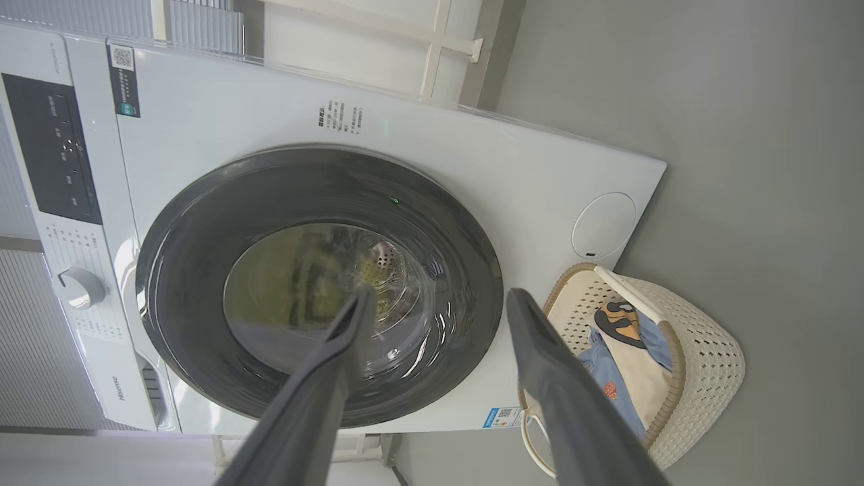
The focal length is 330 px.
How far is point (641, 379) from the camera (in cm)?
39.9
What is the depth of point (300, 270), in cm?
48.1
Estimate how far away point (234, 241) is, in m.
0.394
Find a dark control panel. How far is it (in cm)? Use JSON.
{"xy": [57, 155], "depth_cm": 34.2}
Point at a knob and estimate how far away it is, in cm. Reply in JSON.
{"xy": [79, 287], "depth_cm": 40.6}
